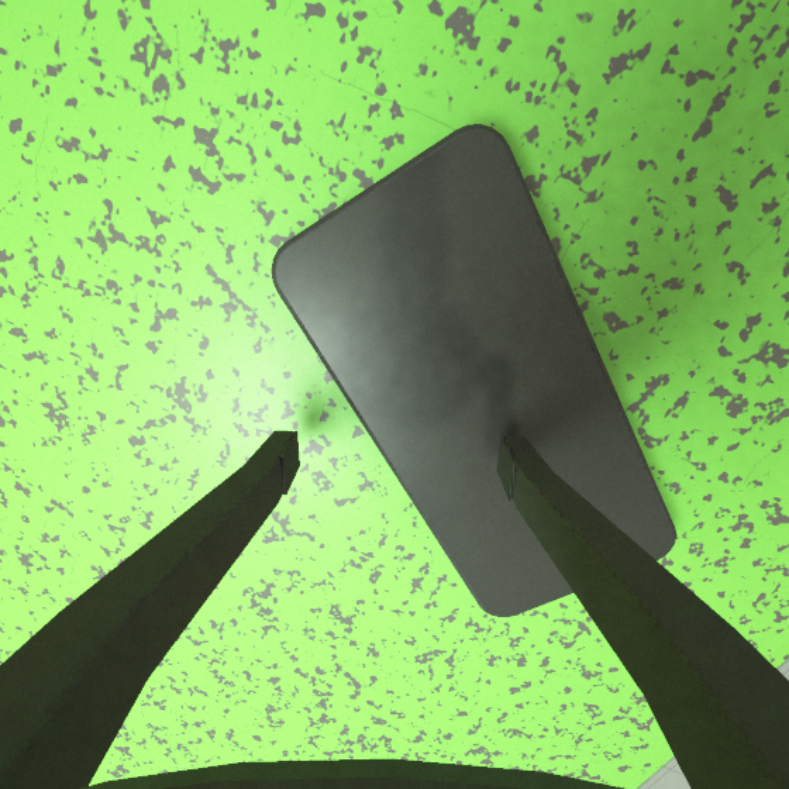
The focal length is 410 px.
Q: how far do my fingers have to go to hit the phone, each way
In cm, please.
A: 2.2 cm to the right, 2.9 cm up, 0.6 cm forward.
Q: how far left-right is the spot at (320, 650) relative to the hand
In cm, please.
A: 3.4 cm to the left.
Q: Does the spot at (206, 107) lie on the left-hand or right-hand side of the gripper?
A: Left.
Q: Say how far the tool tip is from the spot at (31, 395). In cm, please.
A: Roughly 13.4 cm.
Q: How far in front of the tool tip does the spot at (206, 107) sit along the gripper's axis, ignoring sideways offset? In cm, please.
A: Roughly 1.8 cm.
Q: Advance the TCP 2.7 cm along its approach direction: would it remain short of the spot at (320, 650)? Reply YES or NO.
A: NO.
